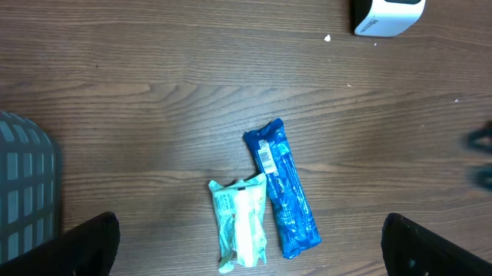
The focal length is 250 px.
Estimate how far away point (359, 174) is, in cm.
40.7
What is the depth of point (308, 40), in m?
0.400
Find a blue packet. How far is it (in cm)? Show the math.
Pixel: (267, 142)
Edges: (262, 128), (303, 250)
Span in pixels = sqrt((303 - 262)^2 + (250 - 128)^2) = 129 px
Real span: about 18.6 cm
Depth = focal length * real span / span in pixels = 250 * 18.6 / 129 = 36.0 cm
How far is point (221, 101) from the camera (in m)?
0.369
